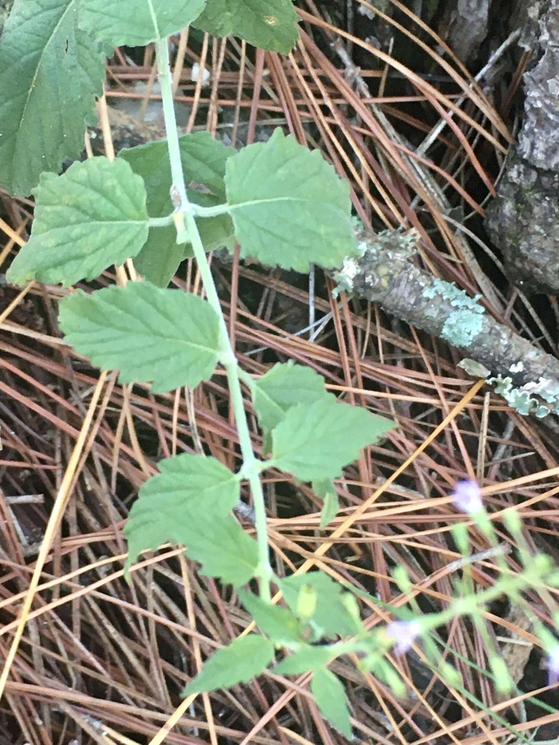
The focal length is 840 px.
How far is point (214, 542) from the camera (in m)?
0.158
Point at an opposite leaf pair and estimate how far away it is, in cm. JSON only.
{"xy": [249, 191], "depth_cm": 18.8}
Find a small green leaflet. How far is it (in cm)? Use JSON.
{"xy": [145, 333], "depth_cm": 17.6}
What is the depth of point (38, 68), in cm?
22.6
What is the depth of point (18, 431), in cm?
26.7
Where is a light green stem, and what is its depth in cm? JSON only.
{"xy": [222, 325], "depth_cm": 18.3}
